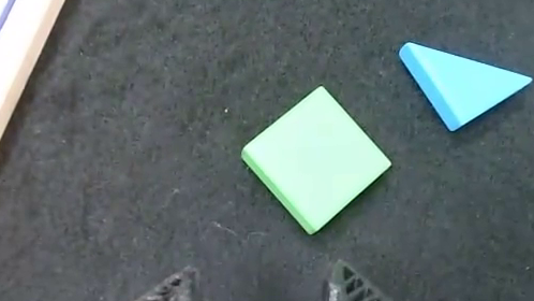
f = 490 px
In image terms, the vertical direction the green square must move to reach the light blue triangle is up.
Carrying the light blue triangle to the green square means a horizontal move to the left in the frame.
